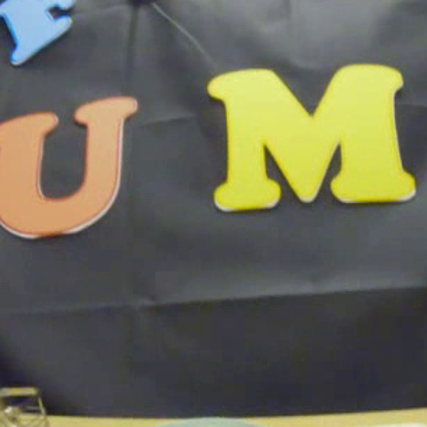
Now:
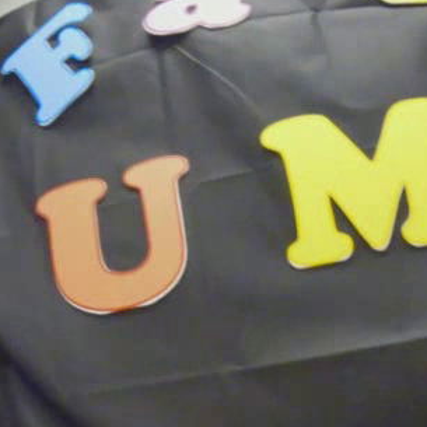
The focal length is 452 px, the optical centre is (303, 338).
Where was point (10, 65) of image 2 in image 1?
[1, 10]
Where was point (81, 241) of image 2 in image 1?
[24, 168]
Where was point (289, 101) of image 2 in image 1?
[243, 57]
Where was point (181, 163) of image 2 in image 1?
[130, 104]
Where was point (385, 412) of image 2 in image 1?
[289, 365]
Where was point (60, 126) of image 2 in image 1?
[30, 66]
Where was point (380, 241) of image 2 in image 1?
[307, 192]
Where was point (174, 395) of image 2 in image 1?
[83, 327]
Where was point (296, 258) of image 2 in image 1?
[222, 200]
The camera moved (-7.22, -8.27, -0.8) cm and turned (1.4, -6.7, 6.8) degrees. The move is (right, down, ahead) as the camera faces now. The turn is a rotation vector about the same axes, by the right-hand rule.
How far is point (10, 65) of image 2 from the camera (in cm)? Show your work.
Same point in image 1: (1, 10)
Lens distortion: too large to triangulate
Depth by eye ≈ 69.1 cm
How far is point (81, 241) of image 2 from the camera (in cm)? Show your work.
Same point in image 1: (24, 168)
Lens distortion: too large to triangulate
Depth by eye ≈ 77.1 cm
